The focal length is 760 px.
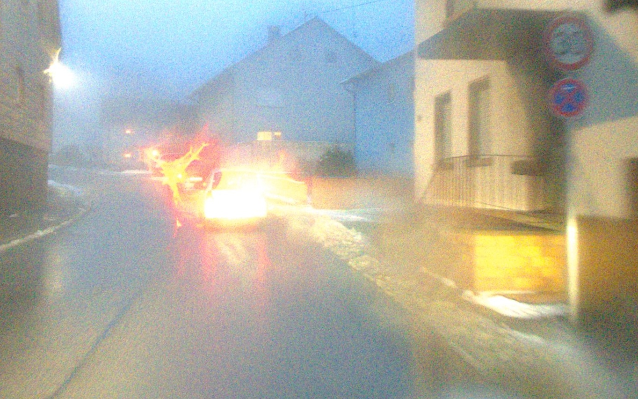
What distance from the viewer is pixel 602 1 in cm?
760

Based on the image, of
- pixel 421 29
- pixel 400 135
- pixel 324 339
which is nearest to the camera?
pixel 324 339

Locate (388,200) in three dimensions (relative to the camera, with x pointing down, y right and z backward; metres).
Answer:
(0.02, 2.38, -26.12)

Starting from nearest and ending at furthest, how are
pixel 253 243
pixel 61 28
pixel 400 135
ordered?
pixel 253 243
pixel 61 28
pixel 400 135

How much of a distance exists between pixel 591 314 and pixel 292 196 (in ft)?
70.7

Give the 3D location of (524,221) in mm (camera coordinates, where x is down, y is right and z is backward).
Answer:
(287, 2826, -10500)

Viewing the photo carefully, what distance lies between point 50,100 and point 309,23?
2688cm

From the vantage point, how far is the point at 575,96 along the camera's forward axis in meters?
8.12

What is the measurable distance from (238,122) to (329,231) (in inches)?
1304

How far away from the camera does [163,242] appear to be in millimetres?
15465

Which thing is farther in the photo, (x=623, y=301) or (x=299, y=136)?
(x=299, y=136)

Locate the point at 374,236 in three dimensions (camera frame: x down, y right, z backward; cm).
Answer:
(76, 119, -1619)

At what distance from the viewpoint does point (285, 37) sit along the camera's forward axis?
4888 cm

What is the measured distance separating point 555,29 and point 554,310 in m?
3.04

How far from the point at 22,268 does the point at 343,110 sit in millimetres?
39686

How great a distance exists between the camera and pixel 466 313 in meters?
8.04

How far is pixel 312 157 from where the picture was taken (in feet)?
135

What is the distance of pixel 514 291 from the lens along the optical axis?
925cm

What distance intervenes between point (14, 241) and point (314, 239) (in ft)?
19.8

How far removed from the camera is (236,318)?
792cm

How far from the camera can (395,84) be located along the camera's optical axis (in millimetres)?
36108

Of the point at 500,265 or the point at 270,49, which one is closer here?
the point at 500,265

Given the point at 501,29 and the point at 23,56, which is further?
the point at 23,56
